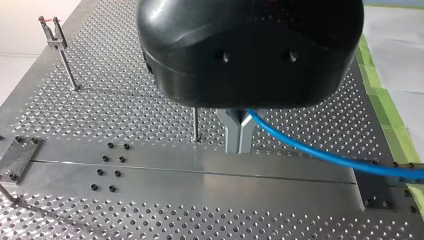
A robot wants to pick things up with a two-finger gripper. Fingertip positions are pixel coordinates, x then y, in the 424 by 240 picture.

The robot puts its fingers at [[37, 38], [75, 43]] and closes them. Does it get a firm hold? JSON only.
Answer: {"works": false, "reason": "misses"}

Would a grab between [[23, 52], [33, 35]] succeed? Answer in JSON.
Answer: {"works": false, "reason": "misses"}

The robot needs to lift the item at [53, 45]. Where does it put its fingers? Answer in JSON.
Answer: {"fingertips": [[34, 27], [71, 32]]}

